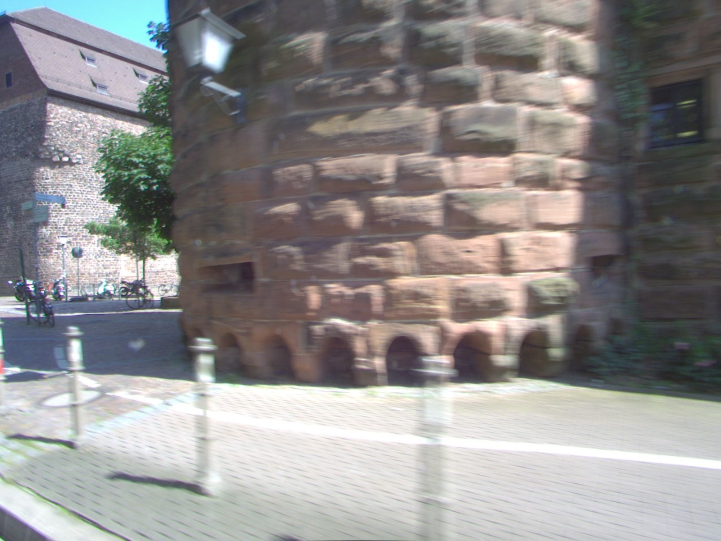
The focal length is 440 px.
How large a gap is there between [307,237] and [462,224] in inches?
63.8

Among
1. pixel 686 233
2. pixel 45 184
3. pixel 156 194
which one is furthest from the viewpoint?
pixel 45 184

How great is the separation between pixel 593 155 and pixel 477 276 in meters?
2.05

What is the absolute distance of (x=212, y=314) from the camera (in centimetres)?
556

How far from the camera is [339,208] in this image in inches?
180

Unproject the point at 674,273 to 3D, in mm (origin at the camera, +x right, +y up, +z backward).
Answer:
(4067, -37, -5740)

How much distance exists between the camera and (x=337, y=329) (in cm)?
464

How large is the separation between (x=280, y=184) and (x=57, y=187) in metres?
35.8

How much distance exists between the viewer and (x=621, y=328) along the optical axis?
219 inches

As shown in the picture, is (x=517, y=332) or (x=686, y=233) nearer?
(x=517, y=332)

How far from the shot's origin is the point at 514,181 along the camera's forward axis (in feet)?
15.3

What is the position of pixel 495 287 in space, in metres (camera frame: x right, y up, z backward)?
(1.40, -0.17, -4.59)

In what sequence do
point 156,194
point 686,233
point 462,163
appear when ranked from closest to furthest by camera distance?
point 462,163 < point 686,233 < point 156,194

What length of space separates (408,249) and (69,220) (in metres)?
36.4

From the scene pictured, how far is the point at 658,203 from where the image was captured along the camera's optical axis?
582 centimetres

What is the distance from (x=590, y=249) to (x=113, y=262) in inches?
1469

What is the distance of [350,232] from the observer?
460 cm

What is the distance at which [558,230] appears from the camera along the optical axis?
4.84 meters

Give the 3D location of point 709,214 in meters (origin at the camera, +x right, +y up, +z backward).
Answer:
(4.34, 0.67, -5.53)

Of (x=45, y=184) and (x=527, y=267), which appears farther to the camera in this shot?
(x=45, y=184)

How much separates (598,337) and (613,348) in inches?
10.5

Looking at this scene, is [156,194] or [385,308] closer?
[385,308]

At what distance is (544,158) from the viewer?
15.7 feet
